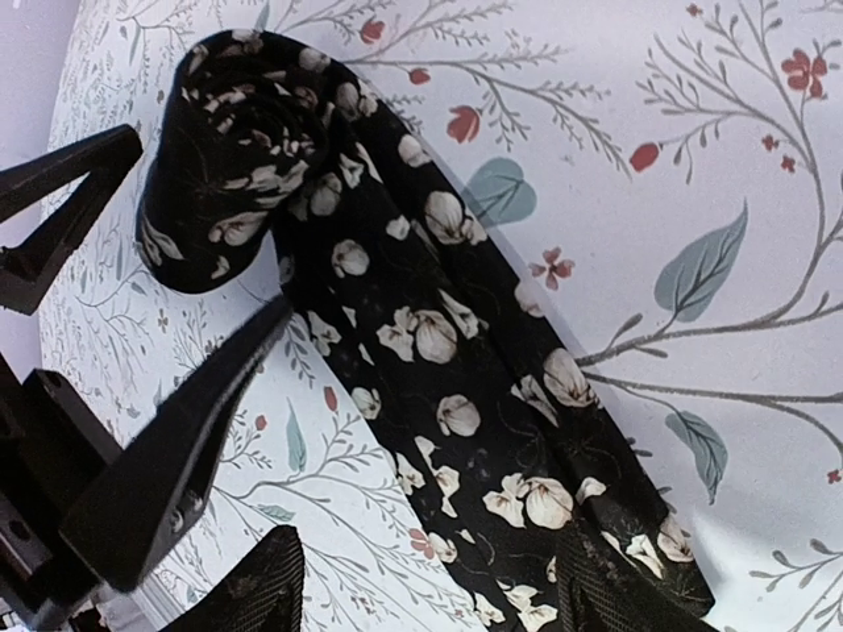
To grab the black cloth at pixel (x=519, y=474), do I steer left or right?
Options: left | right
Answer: right
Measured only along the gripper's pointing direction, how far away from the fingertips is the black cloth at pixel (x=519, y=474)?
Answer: 2.1 centimeters.
